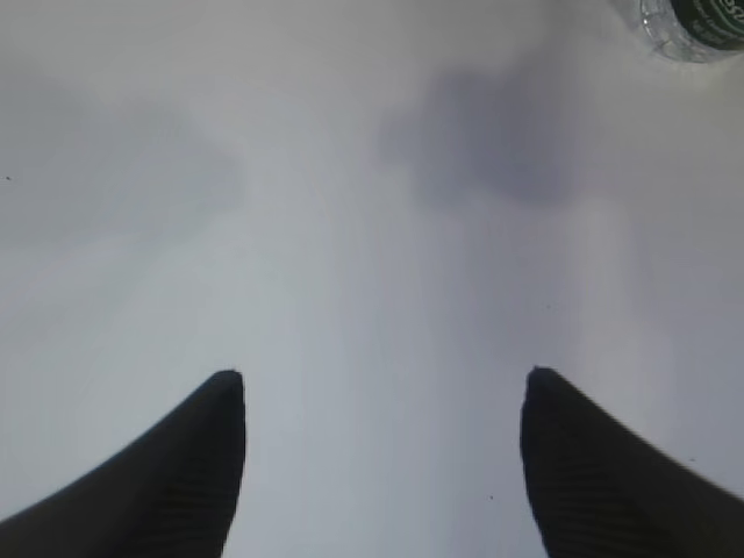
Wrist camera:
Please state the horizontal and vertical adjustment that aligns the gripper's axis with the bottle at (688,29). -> 138 millimeters right / 76 millimeters up
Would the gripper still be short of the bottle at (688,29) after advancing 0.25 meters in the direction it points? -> no
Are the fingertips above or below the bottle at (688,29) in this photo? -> below
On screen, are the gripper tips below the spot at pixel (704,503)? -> no
